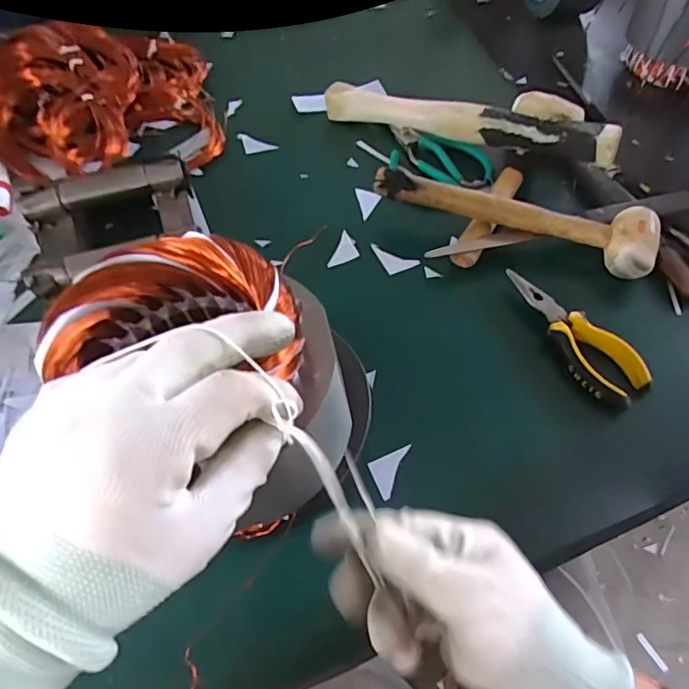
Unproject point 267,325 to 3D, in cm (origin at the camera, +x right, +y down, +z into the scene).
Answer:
(-3.1, -0.6, 23.4)

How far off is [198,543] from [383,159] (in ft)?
1.614

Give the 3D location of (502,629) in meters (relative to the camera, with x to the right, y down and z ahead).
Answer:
(0.074, 0.134, 0.208)

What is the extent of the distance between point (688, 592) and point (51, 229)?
1283 millimetres

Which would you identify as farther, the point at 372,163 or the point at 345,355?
the point at 372,163

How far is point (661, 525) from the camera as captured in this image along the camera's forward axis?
3.367 ft

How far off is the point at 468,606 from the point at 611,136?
47.5cm

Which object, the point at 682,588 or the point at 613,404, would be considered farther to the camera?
the point at 682,588

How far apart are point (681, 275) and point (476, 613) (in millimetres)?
385

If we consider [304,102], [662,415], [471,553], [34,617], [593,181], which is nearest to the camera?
[34,617]

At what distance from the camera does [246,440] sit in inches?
9.03

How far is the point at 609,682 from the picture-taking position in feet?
0.657

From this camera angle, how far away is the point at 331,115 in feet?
2.107

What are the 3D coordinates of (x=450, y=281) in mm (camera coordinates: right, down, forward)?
(106, -56, 475)

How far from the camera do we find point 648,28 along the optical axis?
2.113ft

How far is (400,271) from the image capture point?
0.489 metres

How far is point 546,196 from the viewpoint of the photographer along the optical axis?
567 millimetres

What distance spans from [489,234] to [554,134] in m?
0.126

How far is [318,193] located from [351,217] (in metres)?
0.056

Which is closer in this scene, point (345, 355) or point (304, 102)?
point (345, 355)

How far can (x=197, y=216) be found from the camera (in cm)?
56.6

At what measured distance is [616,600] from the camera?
0.944 meters

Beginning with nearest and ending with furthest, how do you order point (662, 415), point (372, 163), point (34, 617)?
point (34, 617), point (662, 415), point (372, 163)
